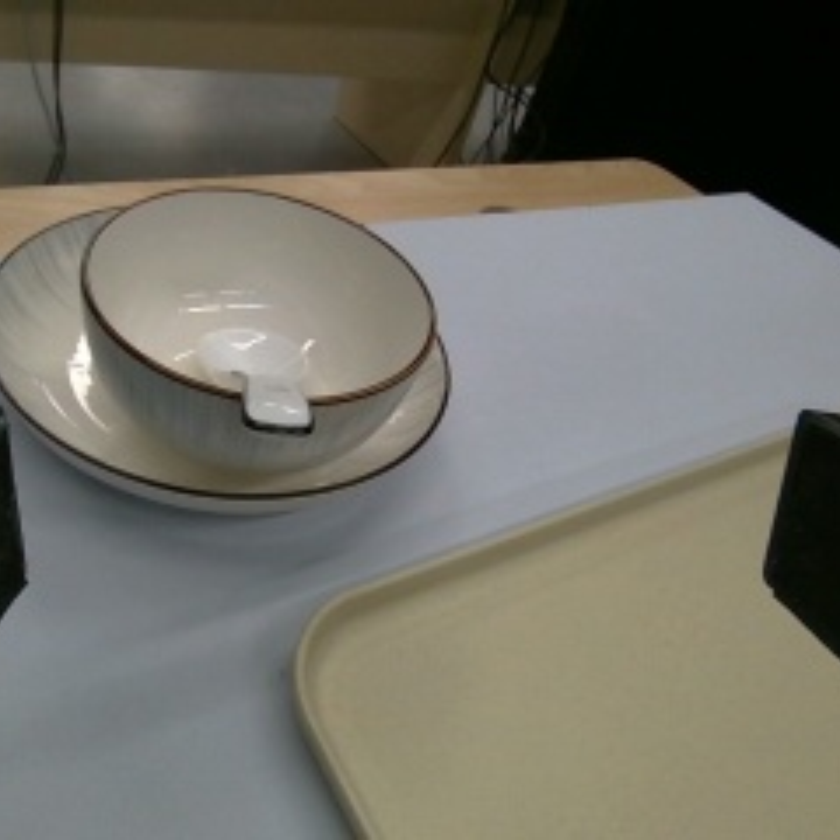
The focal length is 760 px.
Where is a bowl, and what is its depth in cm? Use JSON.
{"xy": [260, 327], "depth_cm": 29.6}
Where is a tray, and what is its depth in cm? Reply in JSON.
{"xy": [565, 687], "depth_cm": 24.4}
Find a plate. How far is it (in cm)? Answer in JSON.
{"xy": [33, 344], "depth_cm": 28.6}
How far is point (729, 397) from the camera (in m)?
0.399
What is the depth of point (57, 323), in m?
0.301
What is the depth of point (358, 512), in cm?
28.3
